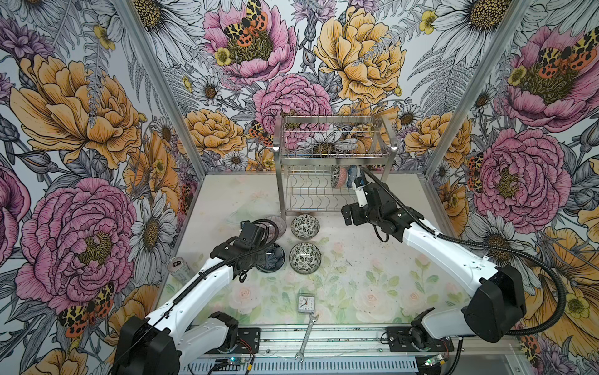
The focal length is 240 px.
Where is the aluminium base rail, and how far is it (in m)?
(271, 351), 0.747 m
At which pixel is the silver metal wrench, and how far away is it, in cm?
(312, 320), 79.0 cm
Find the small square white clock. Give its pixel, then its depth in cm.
(306, 301), 81.3 cm
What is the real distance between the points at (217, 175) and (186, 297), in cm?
85.5
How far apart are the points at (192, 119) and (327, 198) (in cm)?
68.2
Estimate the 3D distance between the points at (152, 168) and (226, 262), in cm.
55.0
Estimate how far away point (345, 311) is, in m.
0.81
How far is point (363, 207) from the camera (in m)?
0.74
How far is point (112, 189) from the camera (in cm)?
68.3
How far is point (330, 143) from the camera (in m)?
1.14
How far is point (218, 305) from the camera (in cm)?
82.1
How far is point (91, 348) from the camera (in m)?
0.62
